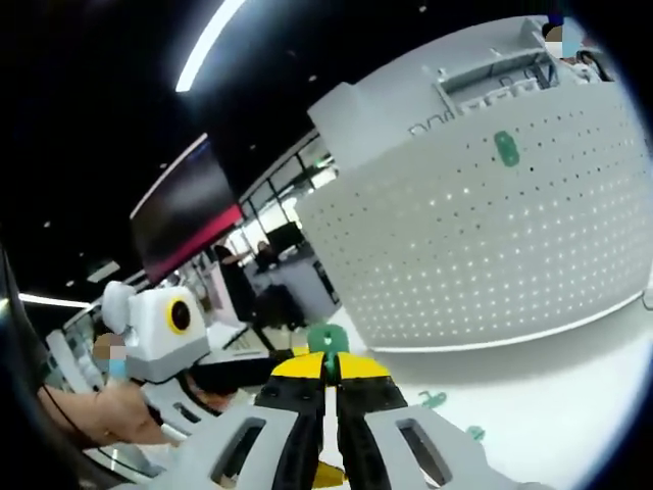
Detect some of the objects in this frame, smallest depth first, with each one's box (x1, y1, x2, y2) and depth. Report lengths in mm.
- large flat screen: [131, 135, 242, 283], 610 mm
- black office chair: [254, 285, 306, 331], 2603 mm
- large flat screen: [267, 222, 305, 254], 3069 mm

